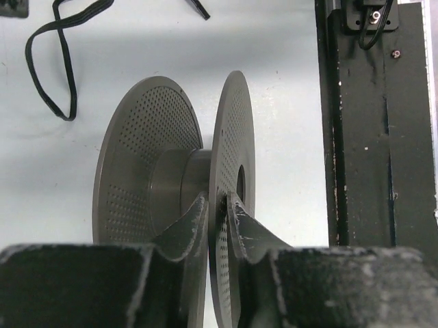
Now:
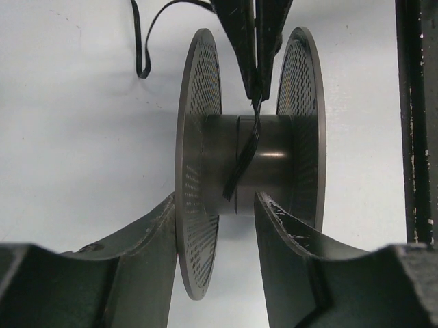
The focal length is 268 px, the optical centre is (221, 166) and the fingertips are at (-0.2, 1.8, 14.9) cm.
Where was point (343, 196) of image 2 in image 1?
[275, 230]
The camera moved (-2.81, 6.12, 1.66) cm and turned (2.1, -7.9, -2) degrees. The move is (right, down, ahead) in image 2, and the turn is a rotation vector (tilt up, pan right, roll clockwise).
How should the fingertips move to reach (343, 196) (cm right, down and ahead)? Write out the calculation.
Same point in image 1: (275, 230)
Lens distortion: small
Corrected for the turn = (275, 230) rotated by (-2.1, 7.9, 2) degrees = (313, 246)
Shift in y = 246 - 196 = 50 px
Pixels from centre = 246 - 166 = 80 px
Depth = (focal length * move down - pixels from centre * move ahead) / shift = (268 * 6.12 - 80 * 1.66) / 50 = (1640.16 - 132.8) / 50 = 1507.36 / 50 = 30.1 cm
Right of the camera ≈ 13.9 cm
Down from the camera ≈ 3.4 cm
From the fingertips = (right, down, depth) - fingertips = (13.9, 3.4, 30.1) - (-0.2, 1.8, 14.9) = (14.1, 1.6, 15.2) cm
Would closing now pinch that exact spot? no
